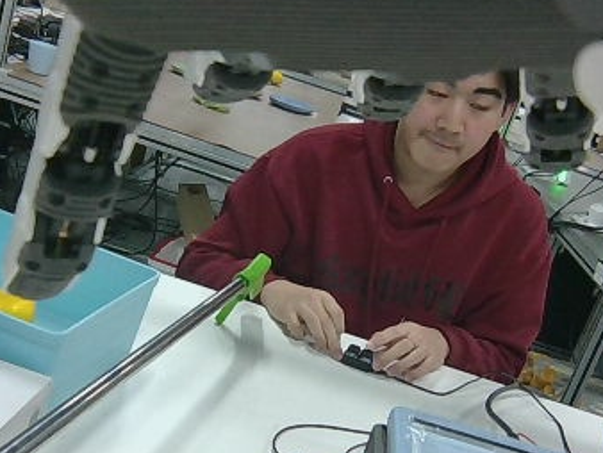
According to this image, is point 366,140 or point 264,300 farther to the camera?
point 366,140

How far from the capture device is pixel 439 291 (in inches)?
53.34

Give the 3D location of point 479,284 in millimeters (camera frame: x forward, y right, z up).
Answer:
(1365, 296, -97)

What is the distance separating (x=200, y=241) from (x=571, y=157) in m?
1.262

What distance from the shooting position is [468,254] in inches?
52.97

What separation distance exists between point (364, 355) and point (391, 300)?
0.236 meters

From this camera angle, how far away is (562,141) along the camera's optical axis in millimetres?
178

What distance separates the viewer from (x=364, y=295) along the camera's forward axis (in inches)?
53.97

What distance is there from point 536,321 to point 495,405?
12.67 inches

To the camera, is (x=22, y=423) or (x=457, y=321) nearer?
(x=22, y=423)

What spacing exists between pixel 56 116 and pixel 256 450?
2.475 feet

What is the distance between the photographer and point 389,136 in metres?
1.390

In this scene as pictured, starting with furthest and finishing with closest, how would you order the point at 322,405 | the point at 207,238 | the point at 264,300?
the point at 207,238 → the point at 264,300 → the point at 322,405

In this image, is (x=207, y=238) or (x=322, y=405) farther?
(x=207, y=238)

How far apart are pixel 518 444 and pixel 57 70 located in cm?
77.4

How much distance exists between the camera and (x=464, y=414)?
108.5cm

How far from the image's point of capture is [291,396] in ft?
3.268

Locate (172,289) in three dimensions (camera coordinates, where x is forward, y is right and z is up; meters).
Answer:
(1.199, -0.188, -0.093)

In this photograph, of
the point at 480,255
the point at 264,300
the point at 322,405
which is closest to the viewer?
the point at 322,405

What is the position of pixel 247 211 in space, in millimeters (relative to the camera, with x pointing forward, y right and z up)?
(1411, -93, 25)

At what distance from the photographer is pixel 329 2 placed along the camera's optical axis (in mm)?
91

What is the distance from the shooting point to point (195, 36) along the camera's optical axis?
0.326 ft
